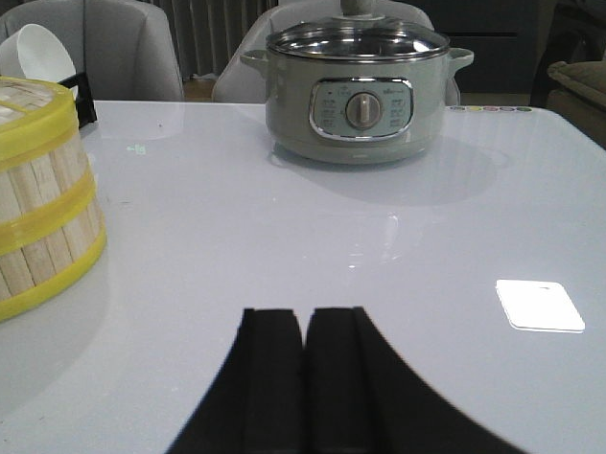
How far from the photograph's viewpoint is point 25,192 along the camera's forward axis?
34.4 cm

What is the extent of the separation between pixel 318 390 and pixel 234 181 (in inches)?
19.77

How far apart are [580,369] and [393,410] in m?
0.31

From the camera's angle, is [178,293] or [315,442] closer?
[315,442]

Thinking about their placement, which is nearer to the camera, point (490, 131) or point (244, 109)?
point (490, 131)

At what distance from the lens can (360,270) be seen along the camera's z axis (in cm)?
41.8

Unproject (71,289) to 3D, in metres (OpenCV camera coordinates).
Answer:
(-0.193, 0.052, 0.396)

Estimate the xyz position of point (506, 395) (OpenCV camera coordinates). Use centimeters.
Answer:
(12.9, 10.6, 30.5)

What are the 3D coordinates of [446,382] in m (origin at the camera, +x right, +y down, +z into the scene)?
(0.093, 0.101, 0.313)

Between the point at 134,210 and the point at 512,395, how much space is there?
0.40 meters

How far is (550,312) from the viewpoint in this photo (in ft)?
1.22

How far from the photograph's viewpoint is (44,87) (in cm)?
41.0

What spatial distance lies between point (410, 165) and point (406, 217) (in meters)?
0.14

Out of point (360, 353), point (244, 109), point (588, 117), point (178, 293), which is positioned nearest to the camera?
point (360, 353)

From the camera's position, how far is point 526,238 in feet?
1.53

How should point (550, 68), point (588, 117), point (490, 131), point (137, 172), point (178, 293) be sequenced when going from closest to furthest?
point (178, 293) < point (137, 172) < point (490, 131) < point (588, 117) < point (550, 68)

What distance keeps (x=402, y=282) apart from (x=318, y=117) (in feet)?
0.78

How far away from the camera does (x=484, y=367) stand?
0.32 metres

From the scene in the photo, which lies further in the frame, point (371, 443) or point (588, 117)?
point (588, 117)

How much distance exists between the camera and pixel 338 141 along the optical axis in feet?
1.83

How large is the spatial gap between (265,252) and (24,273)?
0.19 metres

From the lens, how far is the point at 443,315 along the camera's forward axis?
1.208 ft

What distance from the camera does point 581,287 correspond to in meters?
0.40
